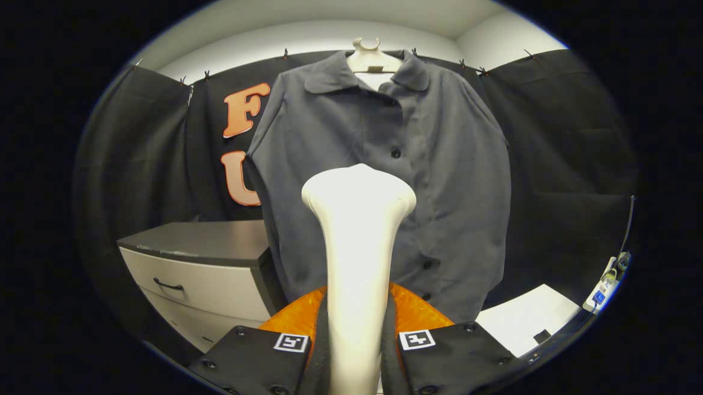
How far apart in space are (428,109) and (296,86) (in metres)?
0.236

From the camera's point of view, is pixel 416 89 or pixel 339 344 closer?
pixel 339 344

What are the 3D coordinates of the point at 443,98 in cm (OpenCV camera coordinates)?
(16.7, -21.2, 28.9)

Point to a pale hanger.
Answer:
[370,58]

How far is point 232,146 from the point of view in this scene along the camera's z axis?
0.915 m

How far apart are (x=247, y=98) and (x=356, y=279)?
4.013ft

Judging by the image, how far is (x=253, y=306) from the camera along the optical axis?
0.855ft

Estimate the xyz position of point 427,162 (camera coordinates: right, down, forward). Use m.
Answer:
(0.116, -0.063, 0.283)

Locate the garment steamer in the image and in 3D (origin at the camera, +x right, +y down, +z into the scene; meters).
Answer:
(358, 250), at (0.004, 0.036, 0.113)

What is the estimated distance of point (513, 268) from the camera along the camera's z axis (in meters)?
0.800

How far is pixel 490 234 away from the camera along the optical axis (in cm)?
26.7

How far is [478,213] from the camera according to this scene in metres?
0.274

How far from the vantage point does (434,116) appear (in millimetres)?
285

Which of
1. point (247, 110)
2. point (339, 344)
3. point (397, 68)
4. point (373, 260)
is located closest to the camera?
point (339, 344)

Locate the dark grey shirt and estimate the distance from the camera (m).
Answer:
(455, 172), 0.282 m

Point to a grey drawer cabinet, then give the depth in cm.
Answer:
(201, 268), 24.5 cm

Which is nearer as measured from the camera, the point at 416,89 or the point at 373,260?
the point at 373,260

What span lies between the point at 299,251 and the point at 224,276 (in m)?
0.149

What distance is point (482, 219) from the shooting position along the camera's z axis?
0.892 ft

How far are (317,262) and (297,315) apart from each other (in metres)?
0.194

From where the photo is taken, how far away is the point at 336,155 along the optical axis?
0.285 m
